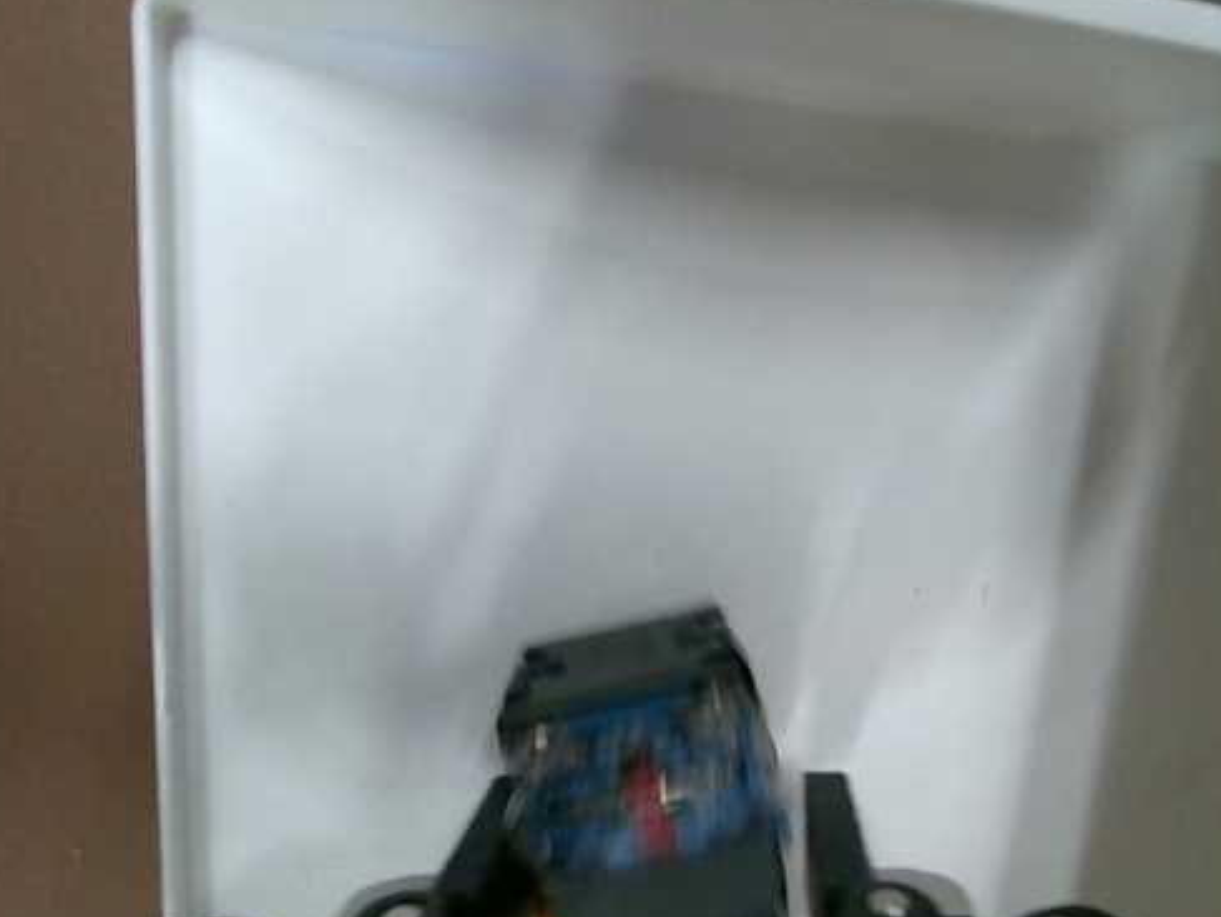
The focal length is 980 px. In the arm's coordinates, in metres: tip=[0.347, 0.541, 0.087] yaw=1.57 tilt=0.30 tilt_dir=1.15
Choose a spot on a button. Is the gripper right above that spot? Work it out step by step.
Button: at (649, 785)
Spot straight below the gripper: (670, 825)
Gap right in the picture ≈ -0.004 m
Gap up in the picture ≈ 0.010 m
Picture right, in the arm's axes = (cos(yaw), sin(yaw)) = (cos(1.57), sin(1.57)) = (0.001, 1.000)
Picture up, in the arm's axes = (-sin(yaw), cos(yaw)) = (-1.000, 0.001)
Move = gap right * picture right + gap up * picture up = -0.004 * (0.001, 1.000) + 0.010 * (-1.000, 0.001) = (-0.010, -0.004) m
Goal = tip + move = (0.347, 0.541) + (-0.010, -0.004) = (0.337, 0.537) m
Length of the move = sqrt((-0.010)^2 + (-0.004)^2) = 0.011 m
Lined up (within 0.02 m)? 0.011 < 0.02, so yes
